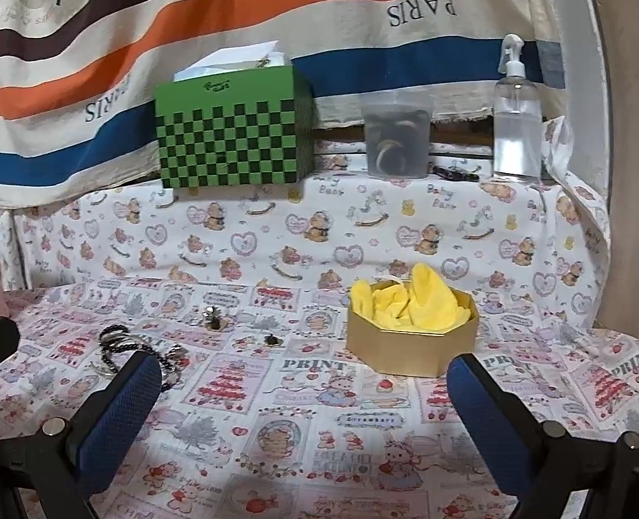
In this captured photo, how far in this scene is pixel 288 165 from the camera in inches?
14.05

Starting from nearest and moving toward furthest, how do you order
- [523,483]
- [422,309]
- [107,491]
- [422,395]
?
[523,483] → [107,491] → [422,395] → [422,309]

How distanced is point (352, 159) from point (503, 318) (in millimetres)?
298

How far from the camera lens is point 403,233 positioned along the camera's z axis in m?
0.390

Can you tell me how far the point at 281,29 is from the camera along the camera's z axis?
1.351 feet

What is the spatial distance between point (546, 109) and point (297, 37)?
1.197ft

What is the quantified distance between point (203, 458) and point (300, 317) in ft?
0.676

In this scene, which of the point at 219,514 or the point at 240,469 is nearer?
the point at 219,514

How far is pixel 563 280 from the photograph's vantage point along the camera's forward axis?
14.76 inches

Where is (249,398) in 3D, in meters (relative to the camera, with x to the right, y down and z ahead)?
(-0.052, 0.105, 0.237)

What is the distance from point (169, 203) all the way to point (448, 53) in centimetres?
42.7

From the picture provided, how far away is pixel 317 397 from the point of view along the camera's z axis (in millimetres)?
235

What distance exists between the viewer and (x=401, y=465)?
174 mm

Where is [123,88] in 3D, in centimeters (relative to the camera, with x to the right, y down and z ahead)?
(-28.7, -25.5, 39.1)

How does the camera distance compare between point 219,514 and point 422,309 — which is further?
point 422,309

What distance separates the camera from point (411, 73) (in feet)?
1.357

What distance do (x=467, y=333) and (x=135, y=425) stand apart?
0.256 metres

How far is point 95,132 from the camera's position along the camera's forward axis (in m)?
0.423

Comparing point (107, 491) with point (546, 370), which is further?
point (546, 370)

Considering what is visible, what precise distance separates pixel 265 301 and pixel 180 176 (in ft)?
0.600

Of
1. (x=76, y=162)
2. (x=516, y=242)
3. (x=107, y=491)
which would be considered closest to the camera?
(x=107, y=491)

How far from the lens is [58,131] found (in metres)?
0.410

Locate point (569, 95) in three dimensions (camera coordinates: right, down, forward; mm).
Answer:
(347, -221, 327)
